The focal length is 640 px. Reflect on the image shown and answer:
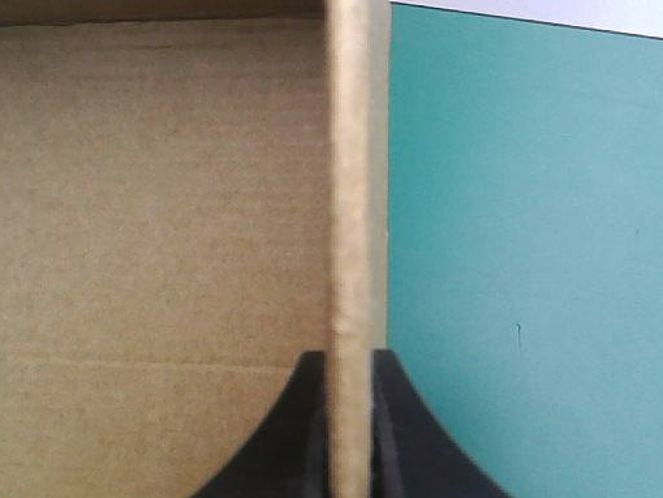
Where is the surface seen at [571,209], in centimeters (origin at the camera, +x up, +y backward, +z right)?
(2.4, -38.9, 14.5)

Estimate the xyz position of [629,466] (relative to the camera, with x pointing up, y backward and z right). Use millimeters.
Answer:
(-109, -328, 150)

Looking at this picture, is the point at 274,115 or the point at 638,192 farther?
the point at 638,192

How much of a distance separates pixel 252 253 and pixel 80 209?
0.163ft

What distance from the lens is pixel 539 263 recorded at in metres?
0.380

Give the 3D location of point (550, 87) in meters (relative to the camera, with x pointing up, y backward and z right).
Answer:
(0.108, -0.427, 0.146)

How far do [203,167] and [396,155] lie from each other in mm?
275

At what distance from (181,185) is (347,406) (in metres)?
0.113

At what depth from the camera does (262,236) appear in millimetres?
178

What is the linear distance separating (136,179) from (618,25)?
15.18 inches

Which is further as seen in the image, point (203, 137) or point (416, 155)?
point (416, 155)

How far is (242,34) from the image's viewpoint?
0.567ft

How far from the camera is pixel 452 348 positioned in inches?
14.76

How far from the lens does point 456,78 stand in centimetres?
45.1

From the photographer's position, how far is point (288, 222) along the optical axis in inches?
6.98

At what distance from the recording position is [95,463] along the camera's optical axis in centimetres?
18.3

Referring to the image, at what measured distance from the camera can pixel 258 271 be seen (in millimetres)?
179

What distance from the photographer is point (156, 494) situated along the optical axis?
183mm

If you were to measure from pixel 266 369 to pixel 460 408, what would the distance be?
20.9 centimetres

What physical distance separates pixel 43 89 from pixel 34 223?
3.8cm

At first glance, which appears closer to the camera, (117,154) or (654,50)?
(117,154)
